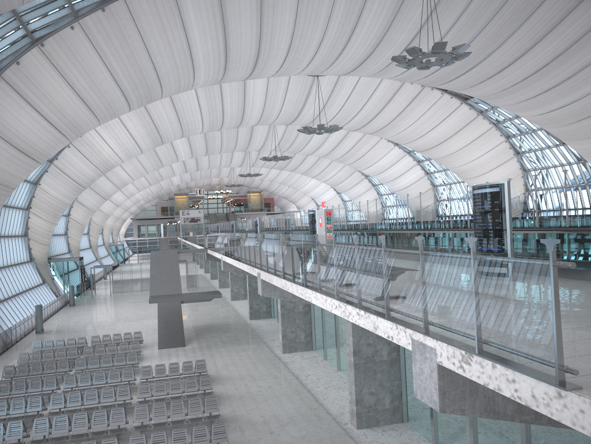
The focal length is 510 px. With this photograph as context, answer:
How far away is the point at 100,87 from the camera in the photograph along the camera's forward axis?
27481 millimetres

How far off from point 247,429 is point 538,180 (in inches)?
434

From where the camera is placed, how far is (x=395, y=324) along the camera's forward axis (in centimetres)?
627

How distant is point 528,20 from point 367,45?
31.8 ft

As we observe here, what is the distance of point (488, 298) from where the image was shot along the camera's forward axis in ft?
14.4

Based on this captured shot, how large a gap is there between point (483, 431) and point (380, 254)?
306 inches

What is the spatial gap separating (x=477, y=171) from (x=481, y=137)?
16.2 ft

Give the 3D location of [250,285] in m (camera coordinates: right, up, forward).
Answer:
(-3.06, -4.33, 35.04)

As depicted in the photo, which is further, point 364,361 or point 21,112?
point 21,112

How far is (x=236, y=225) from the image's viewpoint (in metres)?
64.0

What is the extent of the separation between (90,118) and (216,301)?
787 inches

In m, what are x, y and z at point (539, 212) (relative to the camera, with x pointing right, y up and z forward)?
(5.97, 0.23, 12.49)

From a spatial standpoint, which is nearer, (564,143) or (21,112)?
(21,112)

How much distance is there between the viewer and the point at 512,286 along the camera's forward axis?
13.4ft

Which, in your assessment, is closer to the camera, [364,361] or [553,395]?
[553,395]

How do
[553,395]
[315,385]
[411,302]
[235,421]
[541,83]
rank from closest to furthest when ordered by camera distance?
[553,395] → [411,302] → [235,421] → [315,385] → [541,83]

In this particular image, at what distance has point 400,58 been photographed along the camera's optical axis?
2569 cm

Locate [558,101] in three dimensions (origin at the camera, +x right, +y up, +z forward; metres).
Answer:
(19.08, 8.73, 37.14)

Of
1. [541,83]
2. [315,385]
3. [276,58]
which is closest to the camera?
[315,385]

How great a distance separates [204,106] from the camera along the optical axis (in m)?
45.4

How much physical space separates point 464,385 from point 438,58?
2385 centimetres

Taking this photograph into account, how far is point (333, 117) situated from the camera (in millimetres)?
51952

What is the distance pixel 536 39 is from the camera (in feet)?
106
